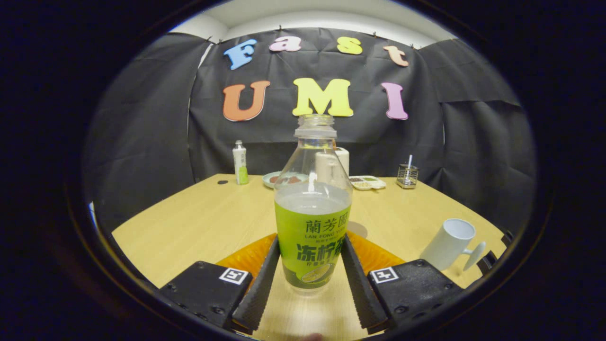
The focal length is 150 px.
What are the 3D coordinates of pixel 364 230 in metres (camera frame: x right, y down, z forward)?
(0.130, 0.149, 0.307)

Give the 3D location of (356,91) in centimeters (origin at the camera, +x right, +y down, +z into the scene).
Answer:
(28.5, -55.4, 73.4)

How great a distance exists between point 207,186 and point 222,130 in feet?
1.366

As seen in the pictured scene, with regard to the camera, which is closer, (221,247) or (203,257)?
(203,257)

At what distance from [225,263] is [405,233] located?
0.358m

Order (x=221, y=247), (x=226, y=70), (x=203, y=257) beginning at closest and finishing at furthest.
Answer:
(x=203, y=257) < (x=221, y=247) < (x=226, y=70)

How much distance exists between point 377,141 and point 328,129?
79.0cm

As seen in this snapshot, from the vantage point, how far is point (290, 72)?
0.726 meters

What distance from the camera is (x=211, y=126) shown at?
748 mm

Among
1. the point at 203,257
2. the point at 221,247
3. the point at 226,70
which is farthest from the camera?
the point at 226,70

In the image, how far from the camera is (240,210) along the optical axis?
0.391 metres

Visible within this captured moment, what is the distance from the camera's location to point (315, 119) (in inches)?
4.25

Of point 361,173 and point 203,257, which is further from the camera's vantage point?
point 361,173

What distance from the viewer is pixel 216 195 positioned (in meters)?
0.482

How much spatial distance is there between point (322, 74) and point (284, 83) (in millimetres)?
239

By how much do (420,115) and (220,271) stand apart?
1145mm

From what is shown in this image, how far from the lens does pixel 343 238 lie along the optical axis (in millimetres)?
121

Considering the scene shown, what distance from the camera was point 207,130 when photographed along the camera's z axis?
0.741 meters

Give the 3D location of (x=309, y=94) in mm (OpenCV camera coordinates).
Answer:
(13, -517, 753)

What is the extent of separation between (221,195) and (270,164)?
1.259 ft

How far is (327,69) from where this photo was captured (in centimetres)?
71.6

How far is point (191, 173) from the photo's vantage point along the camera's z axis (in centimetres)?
75.3

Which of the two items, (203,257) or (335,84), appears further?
(335,84)
